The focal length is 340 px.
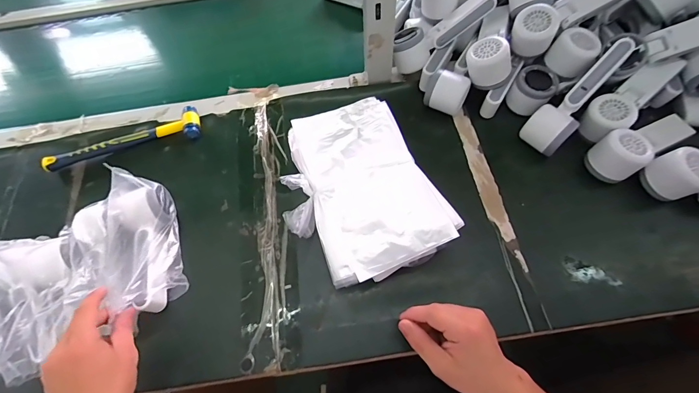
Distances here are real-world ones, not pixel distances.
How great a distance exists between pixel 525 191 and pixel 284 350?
0.39 metres

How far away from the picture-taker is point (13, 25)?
1260mm

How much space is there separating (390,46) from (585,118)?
0.981ft

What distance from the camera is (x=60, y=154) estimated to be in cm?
52.6

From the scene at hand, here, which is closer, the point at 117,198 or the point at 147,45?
the point at 117,198

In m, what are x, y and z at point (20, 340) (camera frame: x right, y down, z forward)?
(-0.369, 0.161, 0.377)

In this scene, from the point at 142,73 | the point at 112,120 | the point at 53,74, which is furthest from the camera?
the point at 142,73

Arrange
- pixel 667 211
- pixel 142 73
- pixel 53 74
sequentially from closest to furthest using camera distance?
pixel 667 211 < pixel 53 74 < pixel 142 73

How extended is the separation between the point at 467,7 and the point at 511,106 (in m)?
0.17

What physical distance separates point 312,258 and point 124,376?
230 millimetres

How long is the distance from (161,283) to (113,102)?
6.712 feet

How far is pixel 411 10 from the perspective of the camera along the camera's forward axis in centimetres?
59.9

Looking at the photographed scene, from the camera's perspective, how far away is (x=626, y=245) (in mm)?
446

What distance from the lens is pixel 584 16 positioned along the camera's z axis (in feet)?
1.58

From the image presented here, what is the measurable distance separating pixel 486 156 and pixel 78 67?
7.100 feet

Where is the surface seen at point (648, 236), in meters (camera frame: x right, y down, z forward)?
(0.389, 0.051, 0.450)

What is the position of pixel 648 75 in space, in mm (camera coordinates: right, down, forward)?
(434, -176, 498)

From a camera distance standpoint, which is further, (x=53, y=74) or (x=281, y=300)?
(x=53, y=74)

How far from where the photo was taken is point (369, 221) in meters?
0.41

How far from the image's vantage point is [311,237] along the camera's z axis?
1.514 ft

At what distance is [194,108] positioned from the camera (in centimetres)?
56.3

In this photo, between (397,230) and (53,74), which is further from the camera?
(53,74)

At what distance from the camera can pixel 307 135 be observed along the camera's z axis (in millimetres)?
466
